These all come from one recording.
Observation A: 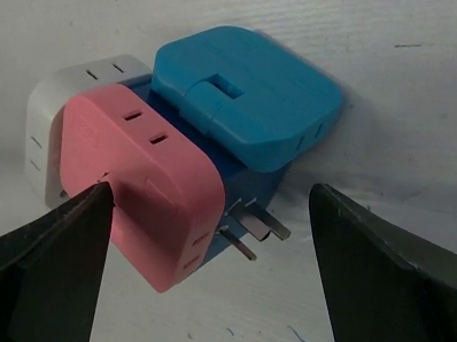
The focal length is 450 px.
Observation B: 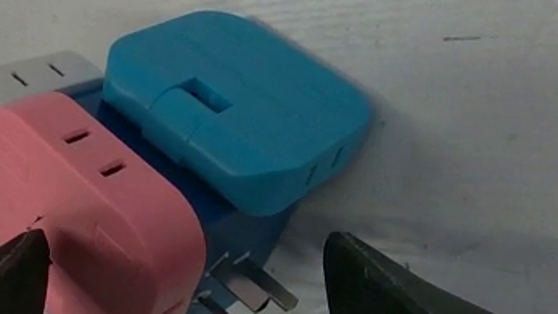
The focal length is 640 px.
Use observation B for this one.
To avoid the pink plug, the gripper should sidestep right.
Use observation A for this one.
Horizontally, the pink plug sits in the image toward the left.
